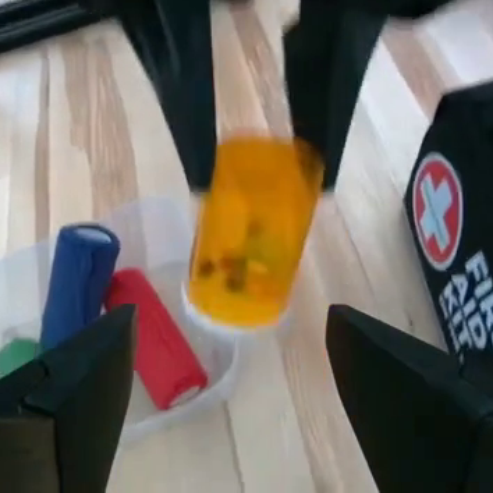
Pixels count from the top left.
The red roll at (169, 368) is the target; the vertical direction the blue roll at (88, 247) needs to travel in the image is down.
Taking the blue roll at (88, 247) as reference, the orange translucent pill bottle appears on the right side in the photo.
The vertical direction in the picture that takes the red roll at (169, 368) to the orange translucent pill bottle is up.
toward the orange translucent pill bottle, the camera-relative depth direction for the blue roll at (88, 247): closer
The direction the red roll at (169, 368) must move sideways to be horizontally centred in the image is right.
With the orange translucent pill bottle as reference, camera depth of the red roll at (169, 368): farther.
